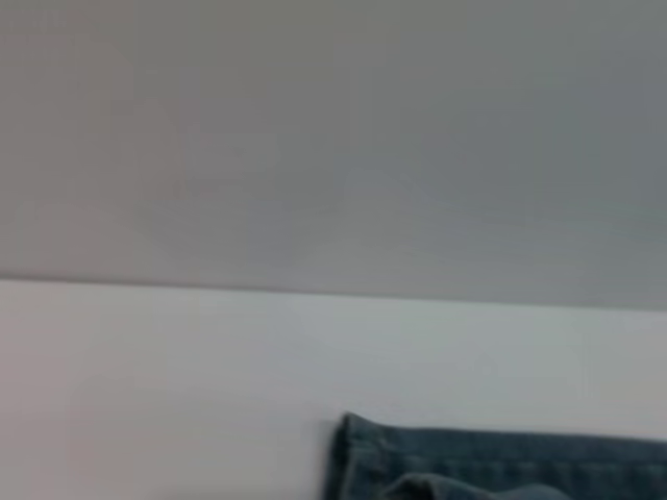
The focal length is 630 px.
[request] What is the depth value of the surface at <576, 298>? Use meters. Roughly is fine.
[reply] 0.41m.
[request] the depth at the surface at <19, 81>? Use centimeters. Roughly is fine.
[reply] 26cm.
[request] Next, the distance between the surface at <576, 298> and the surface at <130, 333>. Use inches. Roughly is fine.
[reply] 11in.
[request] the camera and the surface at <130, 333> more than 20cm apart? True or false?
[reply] True.
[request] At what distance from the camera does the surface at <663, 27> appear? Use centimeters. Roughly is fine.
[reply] 28cm.
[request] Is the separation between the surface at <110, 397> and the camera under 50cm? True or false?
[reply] True.
